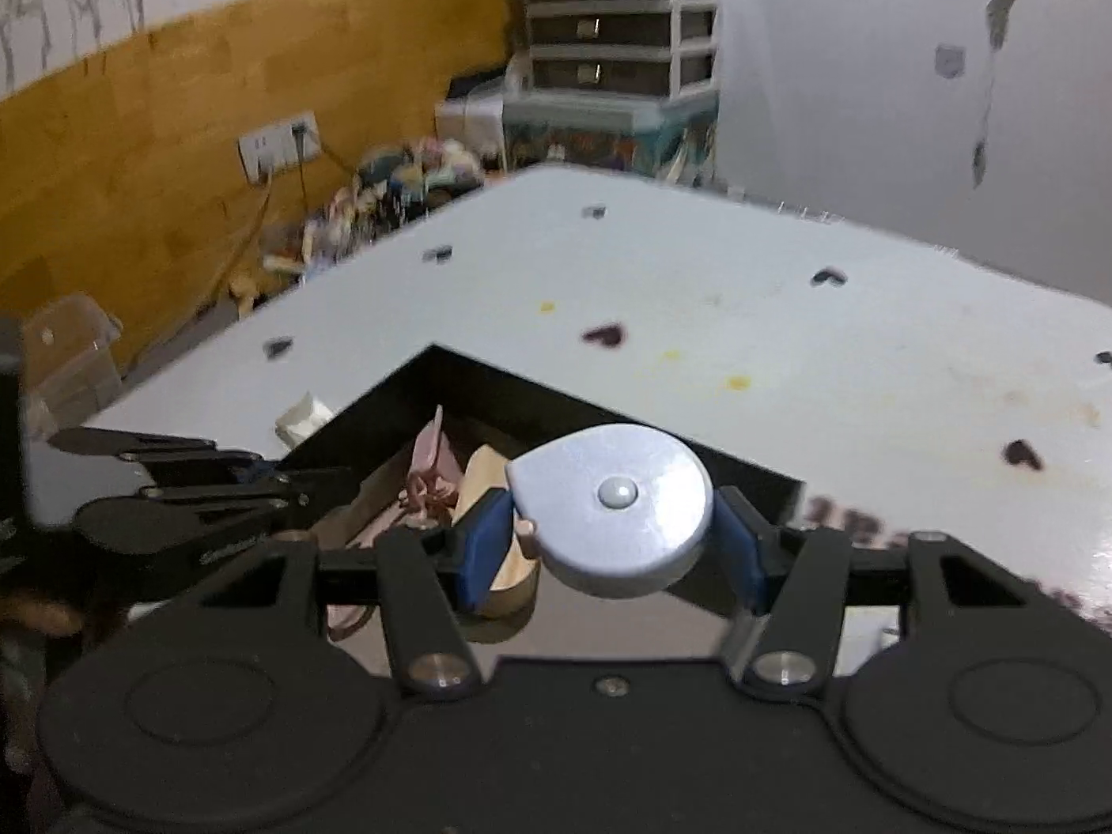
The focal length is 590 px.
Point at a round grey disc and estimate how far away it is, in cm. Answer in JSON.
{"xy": [619, 500], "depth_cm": 12.5}
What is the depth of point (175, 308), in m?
0.855
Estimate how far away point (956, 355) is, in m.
0.368
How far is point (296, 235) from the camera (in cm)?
102.4
